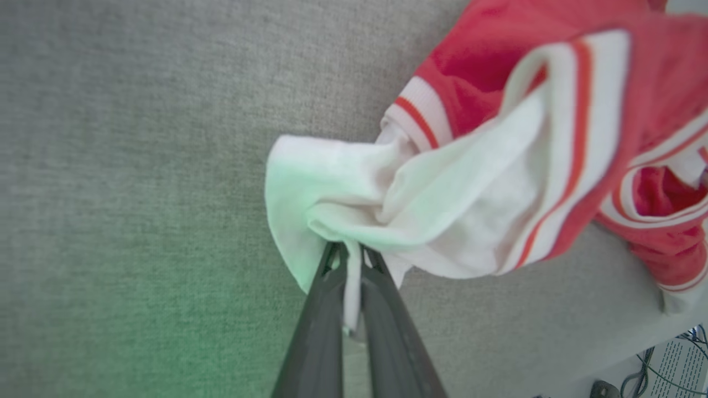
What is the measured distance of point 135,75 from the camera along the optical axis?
0.275ft

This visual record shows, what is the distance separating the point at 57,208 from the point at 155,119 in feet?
0.135

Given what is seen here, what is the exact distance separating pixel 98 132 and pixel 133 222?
31 millimetres

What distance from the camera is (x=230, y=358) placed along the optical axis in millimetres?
108

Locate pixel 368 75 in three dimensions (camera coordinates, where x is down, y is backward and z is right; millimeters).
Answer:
(-48, -110, 6)

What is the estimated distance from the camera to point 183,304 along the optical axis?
0.099 meters

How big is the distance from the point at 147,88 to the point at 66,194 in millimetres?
42

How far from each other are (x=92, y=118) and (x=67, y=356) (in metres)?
0.081

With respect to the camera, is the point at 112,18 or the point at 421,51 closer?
the point at 112,18

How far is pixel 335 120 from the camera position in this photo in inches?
4.28

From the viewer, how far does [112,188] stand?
8.7cm

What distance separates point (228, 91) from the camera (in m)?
0.094

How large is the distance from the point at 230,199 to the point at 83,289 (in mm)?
56

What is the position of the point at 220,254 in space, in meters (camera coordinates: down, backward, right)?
(0.023, -0.101, -0.050)

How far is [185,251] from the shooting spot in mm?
97

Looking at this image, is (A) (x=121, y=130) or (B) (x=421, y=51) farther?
(B) (x=421, y=51)

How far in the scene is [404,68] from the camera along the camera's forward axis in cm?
11.5

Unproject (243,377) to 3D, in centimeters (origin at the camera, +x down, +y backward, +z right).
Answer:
(7.6, -11.0, -4.5)

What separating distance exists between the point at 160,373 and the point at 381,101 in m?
0.137

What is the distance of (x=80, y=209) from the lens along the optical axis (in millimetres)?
84
